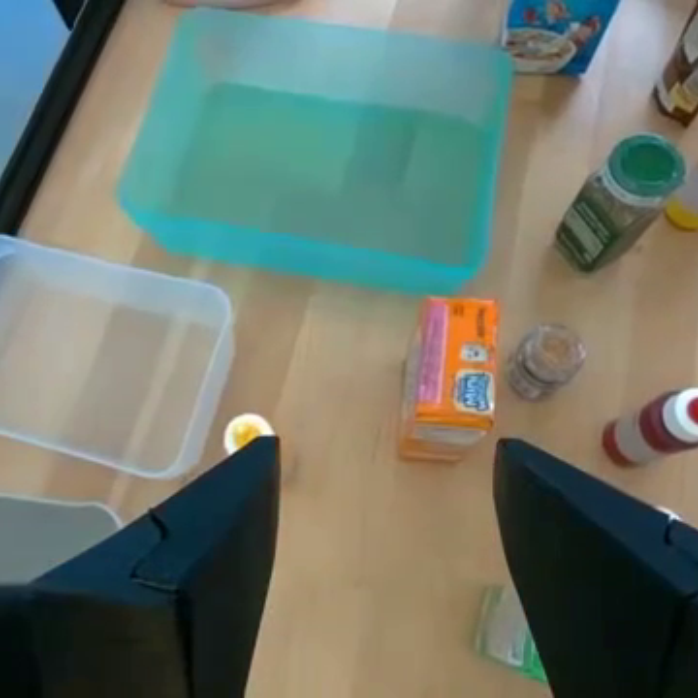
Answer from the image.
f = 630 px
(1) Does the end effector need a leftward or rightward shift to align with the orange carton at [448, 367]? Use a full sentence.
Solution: To line up with the orange carton at [448, 367], the gripper must shift right.
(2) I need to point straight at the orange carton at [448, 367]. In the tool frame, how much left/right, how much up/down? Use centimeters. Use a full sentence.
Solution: It's 5.1 centimeters right and 6.0 centimeters down in the gripper's frame.
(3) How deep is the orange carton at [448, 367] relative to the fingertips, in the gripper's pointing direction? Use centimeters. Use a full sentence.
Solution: The forward offset of the orange carton at [448, 367] from the gripper's fingertips along the tool axis is 20.3 centimeters.
